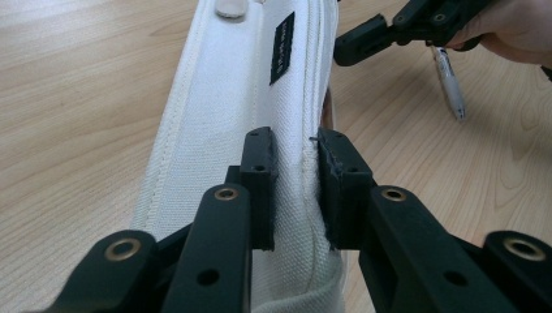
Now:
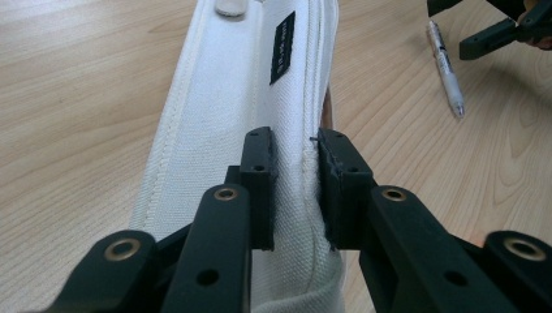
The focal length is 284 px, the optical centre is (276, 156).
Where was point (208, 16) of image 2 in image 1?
[209, 18]
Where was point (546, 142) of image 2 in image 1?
[547, 145]
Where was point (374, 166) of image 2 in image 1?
[375, 169]
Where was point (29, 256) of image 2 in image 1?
[29, 259]
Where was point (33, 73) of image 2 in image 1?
[34, 76]
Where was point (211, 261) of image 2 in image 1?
on the gripper
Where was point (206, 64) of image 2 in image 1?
[207, 67]
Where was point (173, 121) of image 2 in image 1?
[174, 124]
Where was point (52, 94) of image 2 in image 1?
[54, 97]
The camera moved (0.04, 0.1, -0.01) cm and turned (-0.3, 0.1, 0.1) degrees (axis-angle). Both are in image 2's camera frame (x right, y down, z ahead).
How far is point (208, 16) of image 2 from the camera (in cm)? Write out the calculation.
Same point in image 1: (209, 18)
Lens distortion: small
With the camera's turn undone = (209, 18) rotated by (0.3, -0.1, -0.1) degrees = (208, 16)
Shift in x = 208 - 208 = 0 px, too small to triangulate
Depth ≈ 22.4 cm
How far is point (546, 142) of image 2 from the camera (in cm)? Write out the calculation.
Same point in image 1: (547, 145)
Lens distortion: small
With the camera's turn undone = (547, 145) rotated by (0.3, -0.1, -0.1) degrees = (546, 143)
Shift in y = 143 - 142 = 1 px, too small to triangulate
Depth ≈ 29.4 cm
